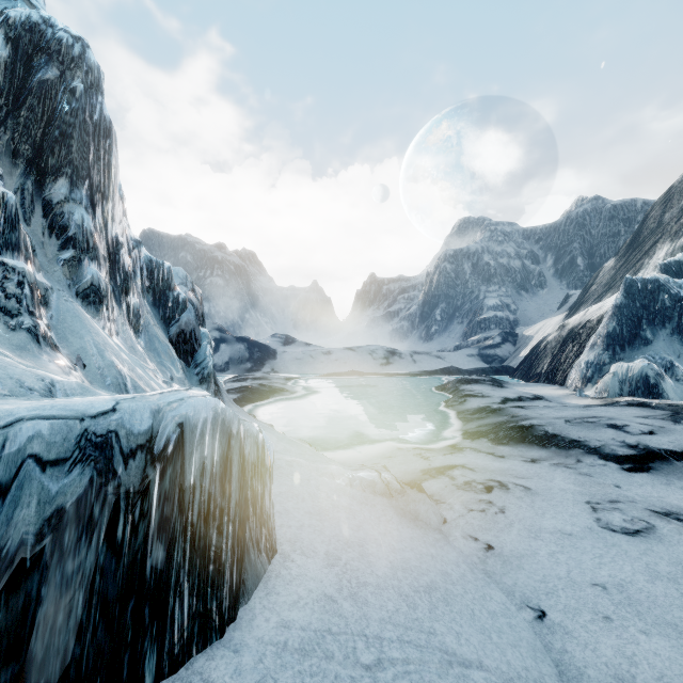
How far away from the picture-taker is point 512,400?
60.5 feet

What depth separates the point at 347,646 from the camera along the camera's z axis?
248 centimetres

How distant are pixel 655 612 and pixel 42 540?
5786 mm

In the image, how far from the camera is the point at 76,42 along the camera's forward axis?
660cm

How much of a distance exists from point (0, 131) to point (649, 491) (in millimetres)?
13858

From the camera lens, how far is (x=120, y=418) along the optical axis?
1599 millimetres

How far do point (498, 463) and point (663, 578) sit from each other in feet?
14.4

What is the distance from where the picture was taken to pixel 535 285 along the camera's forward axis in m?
62.3

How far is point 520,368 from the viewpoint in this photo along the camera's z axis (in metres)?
31.0

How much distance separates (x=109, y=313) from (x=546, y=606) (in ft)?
25.6

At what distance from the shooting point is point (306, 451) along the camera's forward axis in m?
7.52

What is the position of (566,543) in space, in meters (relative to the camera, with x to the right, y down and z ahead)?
(3.39, 3.05, 5.16)

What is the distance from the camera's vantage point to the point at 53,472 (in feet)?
4.54

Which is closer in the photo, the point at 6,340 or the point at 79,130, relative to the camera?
the point at 6,340

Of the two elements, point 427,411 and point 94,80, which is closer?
point 94,80

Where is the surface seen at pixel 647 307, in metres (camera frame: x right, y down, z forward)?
(19.36, -2.13, 21.62)

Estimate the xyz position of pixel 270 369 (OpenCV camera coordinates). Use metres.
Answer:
(-7.49, 2.99, 36.06)

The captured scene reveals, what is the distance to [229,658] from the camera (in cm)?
200

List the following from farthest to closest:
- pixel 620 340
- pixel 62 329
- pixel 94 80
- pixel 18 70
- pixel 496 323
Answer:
pixel 496 323
pixel 620 340
pixel 94 80
pixel 18 70
pixel 62 329

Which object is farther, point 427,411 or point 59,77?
point 427,411

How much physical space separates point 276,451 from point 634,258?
142 ft

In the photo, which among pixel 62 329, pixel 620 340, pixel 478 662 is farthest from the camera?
pixel 620 340

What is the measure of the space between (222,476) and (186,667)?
97cm
